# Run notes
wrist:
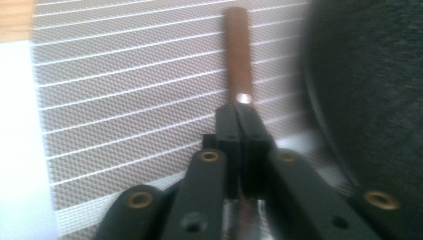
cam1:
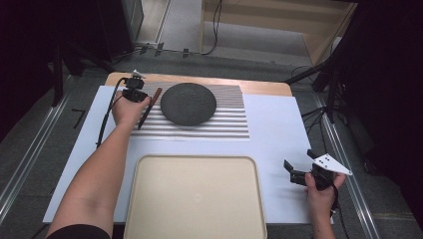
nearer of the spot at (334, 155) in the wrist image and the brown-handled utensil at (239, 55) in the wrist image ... spot at (334, 155) in the wrist image
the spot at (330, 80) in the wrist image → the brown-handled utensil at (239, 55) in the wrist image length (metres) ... 0.056
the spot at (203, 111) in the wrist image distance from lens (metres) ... 0.125
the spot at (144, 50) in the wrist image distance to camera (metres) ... 0.130
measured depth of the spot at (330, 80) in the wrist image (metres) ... 0.124
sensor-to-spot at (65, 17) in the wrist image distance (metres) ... 0.130
